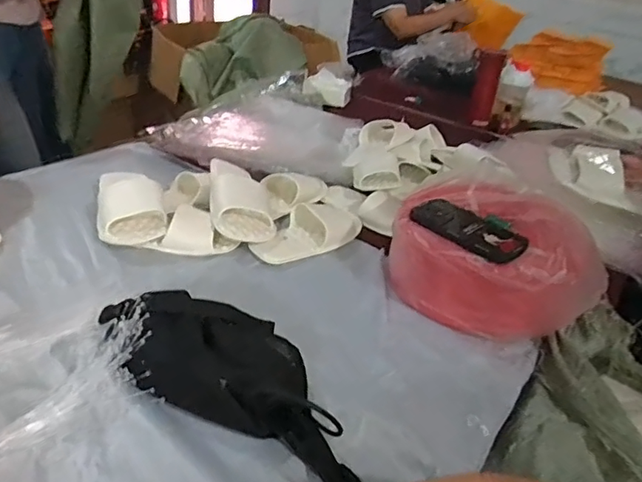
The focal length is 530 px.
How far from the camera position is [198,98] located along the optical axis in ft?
6.734

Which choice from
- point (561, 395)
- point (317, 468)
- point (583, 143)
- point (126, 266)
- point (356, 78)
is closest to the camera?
point (317, 468)

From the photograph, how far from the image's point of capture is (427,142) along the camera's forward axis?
1.215 m

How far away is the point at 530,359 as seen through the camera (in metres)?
0.734

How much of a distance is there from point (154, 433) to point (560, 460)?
1.545 feet

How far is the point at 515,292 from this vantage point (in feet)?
2.190

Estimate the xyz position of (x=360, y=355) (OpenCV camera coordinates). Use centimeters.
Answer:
(5.0, 14.4, 67.6)

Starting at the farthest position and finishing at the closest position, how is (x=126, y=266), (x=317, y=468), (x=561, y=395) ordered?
(x=126, y=266) → (x=561, y=395) → (x=317, y=468)

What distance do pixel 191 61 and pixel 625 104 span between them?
1492mm

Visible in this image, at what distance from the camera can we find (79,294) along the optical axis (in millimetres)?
747

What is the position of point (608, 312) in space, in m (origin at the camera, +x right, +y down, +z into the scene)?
(0.443, 0.110, 0.819)

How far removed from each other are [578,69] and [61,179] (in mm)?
1529

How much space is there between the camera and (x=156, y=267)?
0.810 metres

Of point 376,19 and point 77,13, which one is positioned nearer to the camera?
point 77,13

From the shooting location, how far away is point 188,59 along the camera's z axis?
6.539 ft

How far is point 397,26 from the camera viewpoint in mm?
2427

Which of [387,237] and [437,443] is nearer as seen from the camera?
[437,443]

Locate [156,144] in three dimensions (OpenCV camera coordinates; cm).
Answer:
(-38.0, -22.2, 122.0)

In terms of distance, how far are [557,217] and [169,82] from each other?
1790mm

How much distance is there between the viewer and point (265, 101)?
144.4 centimetres

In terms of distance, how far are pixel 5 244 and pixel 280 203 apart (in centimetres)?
46.0

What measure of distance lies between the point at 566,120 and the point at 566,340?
3.591 ft

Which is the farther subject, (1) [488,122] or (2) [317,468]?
(1) [488,122]
